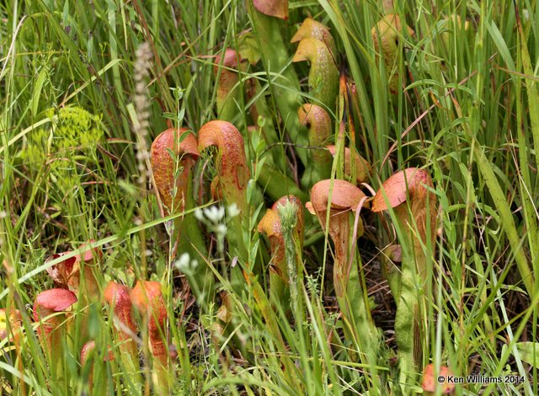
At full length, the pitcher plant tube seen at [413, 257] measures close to 7.9 in.
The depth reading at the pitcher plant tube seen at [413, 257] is 37.3 in.
